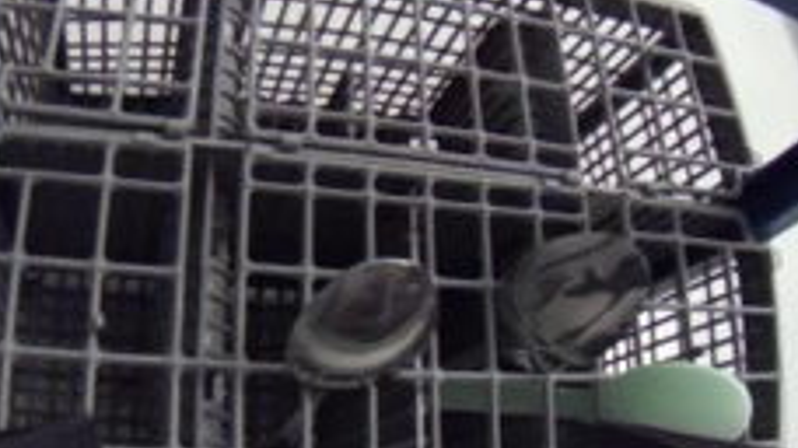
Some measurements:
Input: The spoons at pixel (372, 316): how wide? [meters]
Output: 0.032 m
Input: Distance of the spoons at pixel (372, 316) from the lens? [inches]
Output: 6.1 in
